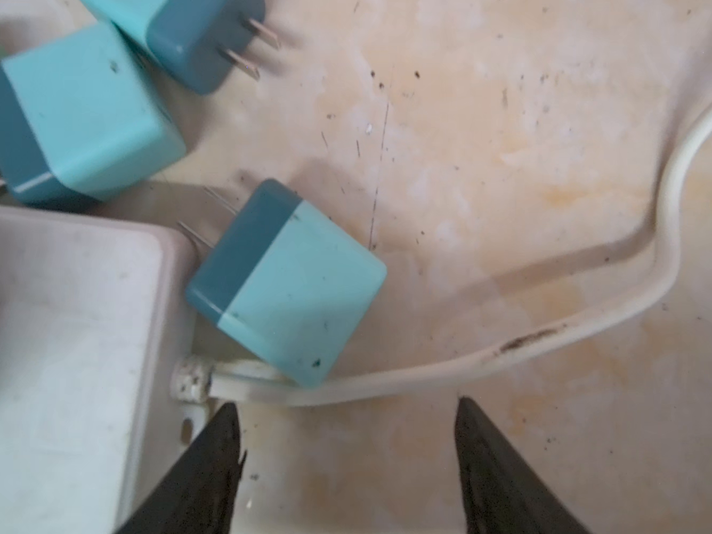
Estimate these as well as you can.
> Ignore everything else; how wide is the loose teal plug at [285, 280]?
approx. 4.4 centimetres
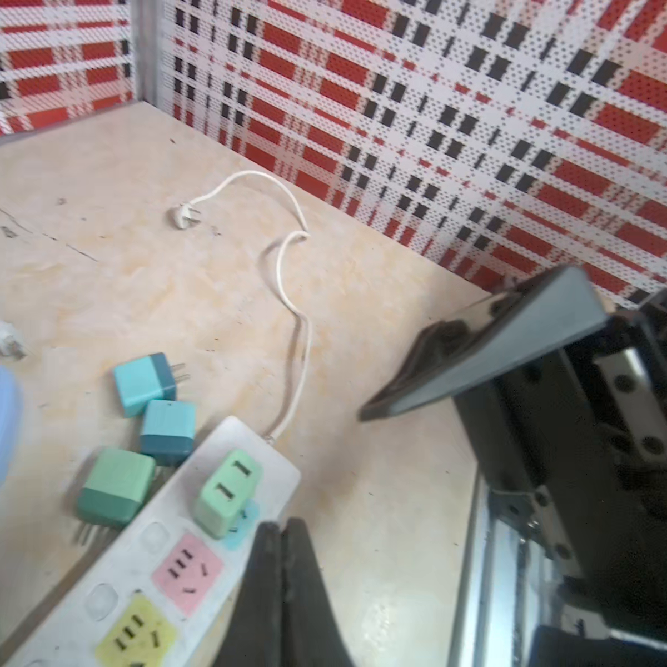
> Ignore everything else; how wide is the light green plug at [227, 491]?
approx. 2.9 centimetres
